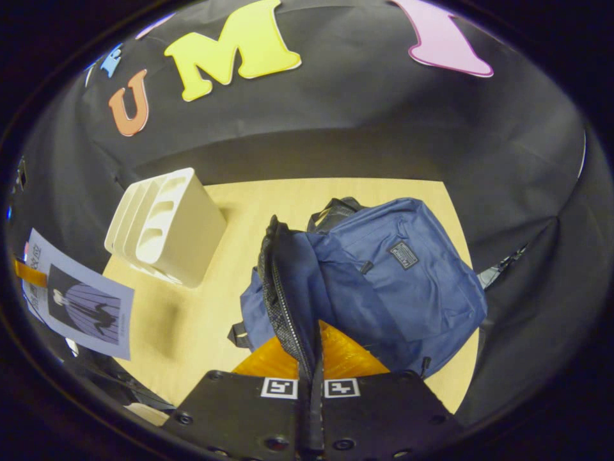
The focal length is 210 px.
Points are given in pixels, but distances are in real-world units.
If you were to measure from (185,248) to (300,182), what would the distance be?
1.206 ft

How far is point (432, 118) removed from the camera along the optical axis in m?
0.315

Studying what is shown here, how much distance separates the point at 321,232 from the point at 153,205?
1.278 ft

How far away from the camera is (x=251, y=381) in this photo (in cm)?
6.0

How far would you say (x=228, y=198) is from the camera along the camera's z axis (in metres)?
0.622

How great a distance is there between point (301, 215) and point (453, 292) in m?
0.376

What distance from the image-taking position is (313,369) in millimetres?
78

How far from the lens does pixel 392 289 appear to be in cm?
29.8

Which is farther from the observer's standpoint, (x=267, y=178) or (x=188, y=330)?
(x=267, y=178)

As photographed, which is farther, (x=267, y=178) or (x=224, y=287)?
(x=267, y=178)

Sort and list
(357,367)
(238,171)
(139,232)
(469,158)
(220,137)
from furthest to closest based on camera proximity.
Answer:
(238,171) > (220,137) > (139,232) > (469,158) > (357,367)

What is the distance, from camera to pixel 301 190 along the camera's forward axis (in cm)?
56.9

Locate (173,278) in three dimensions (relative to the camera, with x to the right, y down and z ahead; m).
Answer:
(-0.294, 0.111, 0.385)

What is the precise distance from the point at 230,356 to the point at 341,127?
1.901 ft

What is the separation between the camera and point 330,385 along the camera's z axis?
6.0 centimetres

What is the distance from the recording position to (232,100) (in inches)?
15.73

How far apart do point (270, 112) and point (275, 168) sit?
0.192 metres

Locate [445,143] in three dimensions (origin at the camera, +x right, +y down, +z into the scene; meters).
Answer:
(0.298, -0.225, 0.350)

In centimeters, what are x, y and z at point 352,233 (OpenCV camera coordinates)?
(8.0, 0.4, 36.1)

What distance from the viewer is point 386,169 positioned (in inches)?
18.77

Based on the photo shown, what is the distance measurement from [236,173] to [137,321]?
1.980 ft

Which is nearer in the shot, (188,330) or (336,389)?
(336,389)

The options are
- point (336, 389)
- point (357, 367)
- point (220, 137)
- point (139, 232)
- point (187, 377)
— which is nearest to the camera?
point (336, 389)
